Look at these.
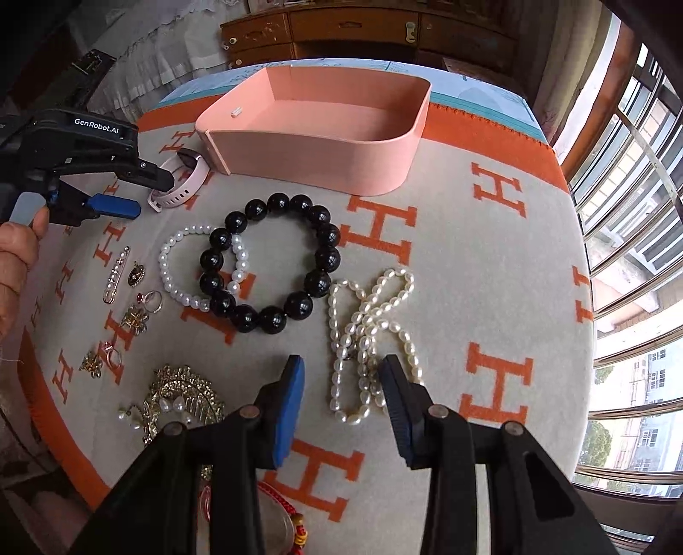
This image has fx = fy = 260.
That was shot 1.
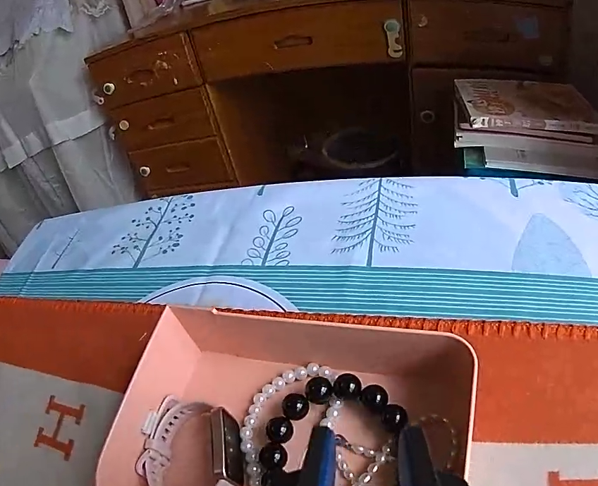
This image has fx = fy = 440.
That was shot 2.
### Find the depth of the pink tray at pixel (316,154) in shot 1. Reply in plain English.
It's about 14.5 cm away.

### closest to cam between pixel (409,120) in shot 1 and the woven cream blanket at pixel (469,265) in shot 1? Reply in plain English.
The woven cream blanket at pixel (469,265) in shot 1 is closer to the camera.

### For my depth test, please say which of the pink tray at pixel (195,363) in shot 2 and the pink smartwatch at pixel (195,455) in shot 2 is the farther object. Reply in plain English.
That's the pink tray.

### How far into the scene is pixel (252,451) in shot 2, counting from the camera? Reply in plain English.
21.1 cm, roughly.

